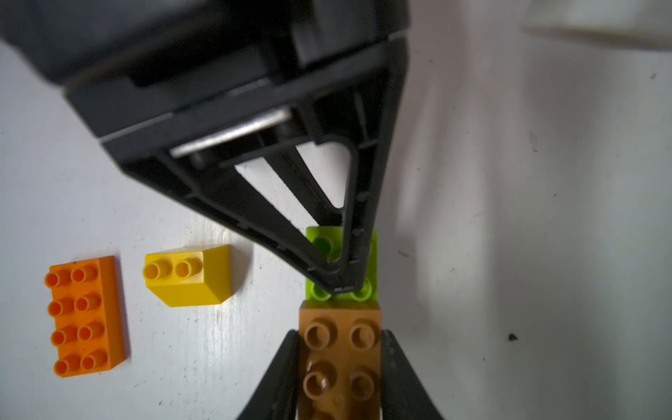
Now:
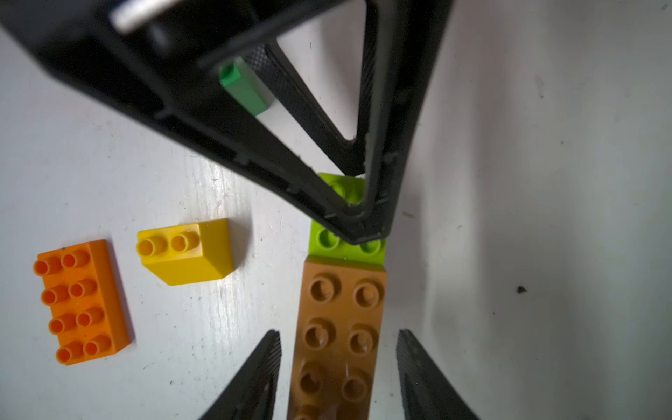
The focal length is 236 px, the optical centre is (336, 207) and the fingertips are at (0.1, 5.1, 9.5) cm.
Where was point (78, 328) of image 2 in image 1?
[78, 341]
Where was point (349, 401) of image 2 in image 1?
out of view
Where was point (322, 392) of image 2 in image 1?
out of view
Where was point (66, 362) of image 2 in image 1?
[63, 374]
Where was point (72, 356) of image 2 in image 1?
[69, 369]
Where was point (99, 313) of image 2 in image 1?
[99, 327]
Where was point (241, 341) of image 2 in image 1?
[232, 366]
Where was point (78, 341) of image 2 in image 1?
[76, 354]
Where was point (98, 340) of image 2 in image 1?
[95, 355]
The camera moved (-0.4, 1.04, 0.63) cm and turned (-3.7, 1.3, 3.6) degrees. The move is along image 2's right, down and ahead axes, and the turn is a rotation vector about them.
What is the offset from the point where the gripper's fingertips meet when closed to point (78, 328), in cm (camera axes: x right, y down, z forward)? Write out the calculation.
Same point in image 1: (78, 341)
Lens distortion: small
With the camera's turn undone = (78, 341) rotated by (3.7, -1.3, -3.6) degrees = (84, 340)
Disparity in y = 340 − 328 = 12 px
Pixels from centre = 340 − 207 = 133 px
Depth = (focal length × move down − pixels from centre × move ahead) ÷ disparity = (236 × 1.04 − 133 × 0.63) ÷ 12 = (245.44 − 83.79) ÷ 12 = 161.65 ÷ 12 = 13.5 cm
Right of the camera ≈ -14.8 cm
Down from the camera ≈ 6.4 cm
From the fingertips = (right, down, depth) − fingertips = (-14.8, 6.4, 13.5) − (0.1, 5.1, 9.5) = (-14.9, 1.3, 4.0) cm
Between the fingers? no
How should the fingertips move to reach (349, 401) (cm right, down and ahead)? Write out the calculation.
Same point in image 1: out of view, so can't triangulate
Depth by eye ≈ 8.7 cm
Right of the camera ≈ 0.5 cm
Down from the camera ≈ 6.6 cm
From the fingertips = (right, down, depth) − fingertips = (0.5, 6.6, 8.7) − (0.1, 5.1, 9.5) = (0.4, 1.5, -0.8) cm
Between the fingers? maybe
